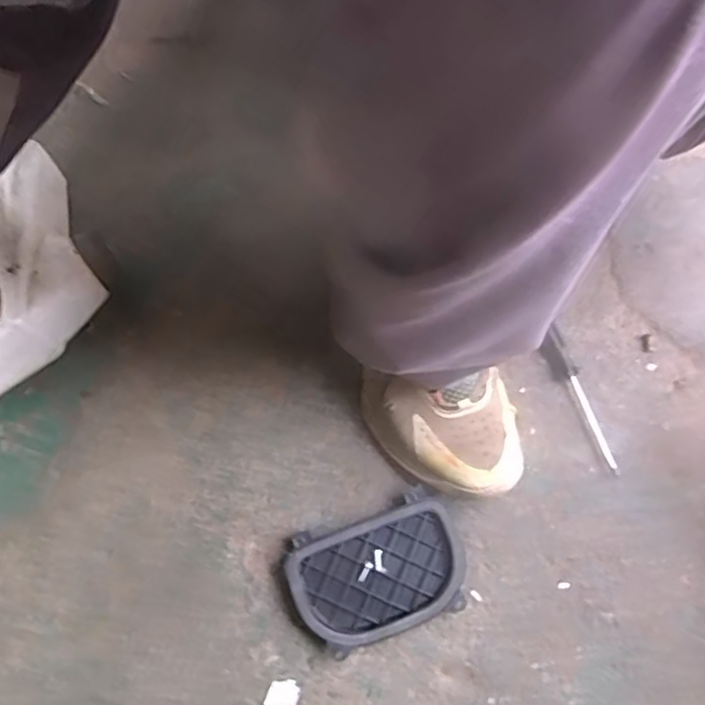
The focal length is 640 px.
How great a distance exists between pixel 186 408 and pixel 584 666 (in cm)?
41.0

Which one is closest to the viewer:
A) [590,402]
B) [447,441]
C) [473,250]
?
[473,250]

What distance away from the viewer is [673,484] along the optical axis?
0.579m

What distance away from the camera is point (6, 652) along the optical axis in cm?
52.8

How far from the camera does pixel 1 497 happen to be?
55.6 centimetres

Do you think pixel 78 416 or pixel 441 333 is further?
pixel 78 416

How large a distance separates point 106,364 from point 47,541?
163 mm

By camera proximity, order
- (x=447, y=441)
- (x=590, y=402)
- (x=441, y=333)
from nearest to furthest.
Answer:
(x=441, y=333) < (x=447, y=441) < (x=590, y=402)

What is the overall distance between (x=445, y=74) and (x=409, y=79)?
0.019 metres

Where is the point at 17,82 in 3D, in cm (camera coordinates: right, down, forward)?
(-17.1, -13.8, 32.6)

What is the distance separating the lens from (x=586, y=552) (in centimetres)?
56.0

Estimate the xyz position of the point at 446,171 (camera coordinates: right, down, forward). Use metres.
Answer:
(0.029, -0.056, 0.197)

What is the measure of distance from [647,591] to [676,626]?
0.119ft

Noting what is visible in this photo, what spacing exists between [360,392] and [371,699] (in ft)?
0.845

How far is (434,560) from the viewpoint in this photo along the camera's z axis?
1.783ft

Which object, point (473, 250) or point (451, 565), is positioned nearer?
point (473, 250)

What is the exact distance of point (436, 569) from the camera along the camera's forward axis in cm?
54.2

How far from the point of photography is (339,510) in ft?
1.845

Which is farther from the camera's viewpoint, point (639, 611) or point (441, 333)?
point (639, 611)

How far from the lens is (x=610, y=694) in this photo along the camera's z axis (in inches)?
20.94

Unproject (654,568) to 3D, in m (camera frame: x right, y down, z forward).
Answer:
(0.265, 0.189, 0.559)

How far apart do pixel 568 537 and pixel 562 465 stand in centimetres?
6.3

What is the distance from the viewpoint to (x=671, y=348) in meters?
0.600
